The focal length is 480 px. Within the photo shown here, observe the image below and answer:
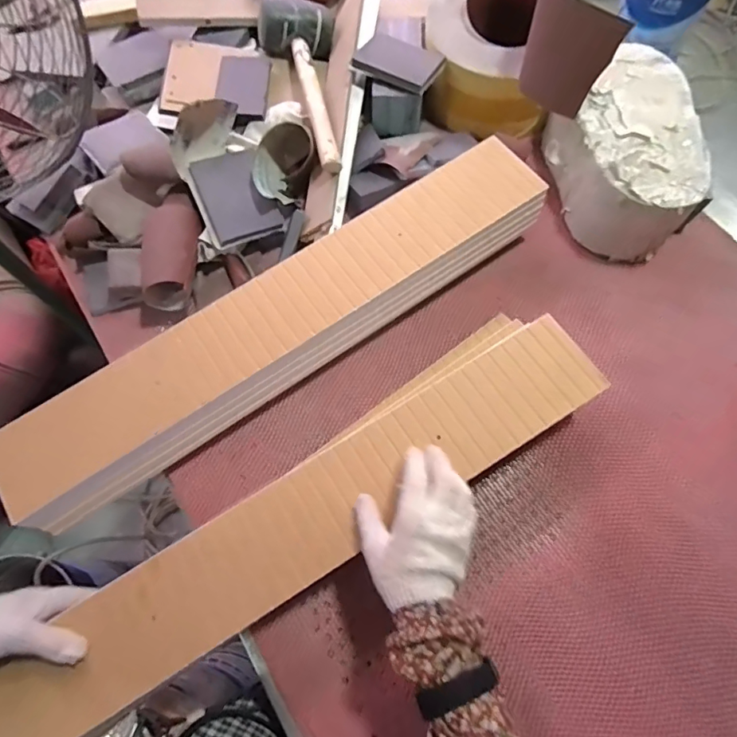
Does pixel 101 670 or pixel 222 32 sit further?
pixel 222 32

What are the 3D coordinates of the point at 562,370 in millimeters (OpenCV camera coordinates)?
(227, 3, 575)

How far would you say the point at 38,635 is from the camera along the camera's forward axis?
0.445m

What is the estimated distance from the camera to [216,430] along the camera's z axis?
60.8 cm

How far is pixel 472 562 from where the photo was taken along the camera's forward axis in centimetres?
57.9

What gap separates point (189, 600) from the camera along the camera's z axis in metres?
0.478

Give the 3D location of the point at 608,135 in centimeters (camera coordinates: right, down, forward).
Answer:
(31.5, -30.5, 66.3)

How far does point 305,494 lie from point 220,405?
0.152 metres

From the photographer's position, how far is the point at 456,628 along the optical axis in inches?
15.69

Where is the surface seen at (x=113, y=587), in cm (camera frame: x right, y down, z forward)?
(-26.3, 22.6, 47.5)

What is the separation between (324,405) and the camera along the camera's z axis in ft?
2.180

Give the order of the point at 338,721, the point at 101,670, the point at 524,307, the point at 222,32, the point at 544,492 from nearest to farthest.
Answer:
the point at 101,670
the point at 338,721
the point at 544,492
the point at 524,307
the point at 222,32

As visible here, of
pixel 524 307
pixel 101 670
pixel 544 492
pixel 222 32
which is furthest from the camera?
pixel 222 32

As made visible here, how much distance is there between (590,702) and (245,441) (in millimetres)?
505

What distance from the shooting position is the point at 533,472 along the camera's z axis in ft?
2.045

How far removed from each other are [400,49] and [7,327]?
1.029 meters

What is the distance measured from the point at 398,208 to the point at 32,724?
69.4 centimetres

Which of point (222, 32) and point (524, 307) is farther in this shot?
point (222, 32)

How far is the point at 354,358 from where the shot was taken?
2.240 ft

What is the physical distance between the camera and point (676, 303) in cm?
68.8

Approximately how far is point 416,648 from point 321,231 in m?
0.509

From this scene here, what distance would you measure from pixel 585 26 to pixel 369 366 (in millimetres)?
490
